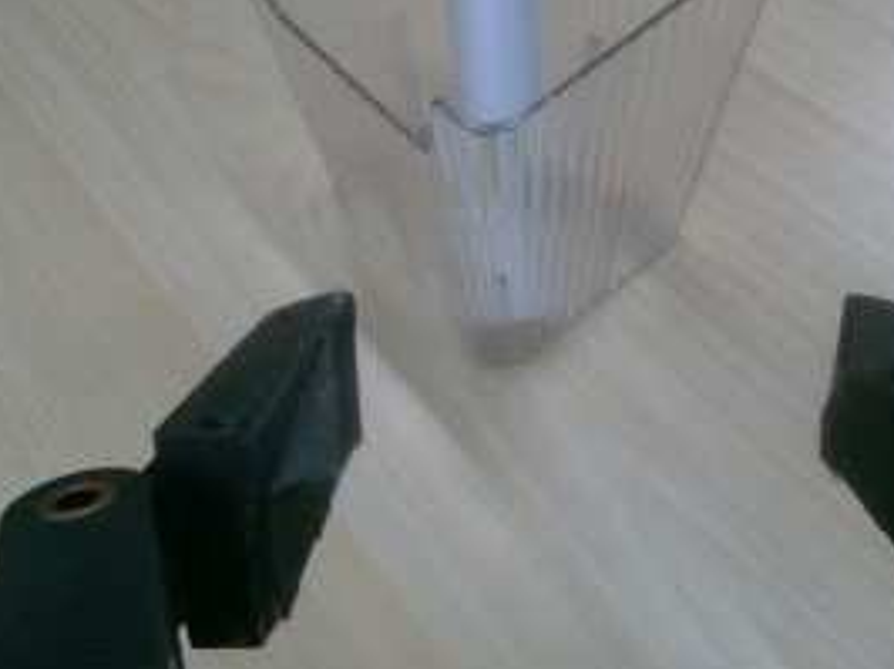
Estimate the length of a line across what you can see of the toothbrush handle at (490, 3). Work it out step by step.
True span ≈ 2.2 cm
Edge pixels: (451, 6), (535, 0)
Span in pixels = sqrt((535 - 451)^2 + (6 - 0)^2) = 84 px
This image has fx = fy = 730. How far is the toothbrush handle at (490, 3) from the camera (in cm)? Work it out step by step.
Depth = focal length * true span / span in pixels = 730 * 2.2 / 84 = 19.1 cm
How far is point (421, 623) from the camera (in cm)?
18.8
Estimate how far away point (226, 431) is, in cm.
6.6
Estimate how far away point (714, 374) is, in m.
0.23
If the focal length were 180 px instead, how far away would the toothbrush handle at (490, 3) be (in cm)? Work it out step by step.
Depth = focal length * true span / span in pixels = 180 * 2.2 / 84 = 4.7 cm
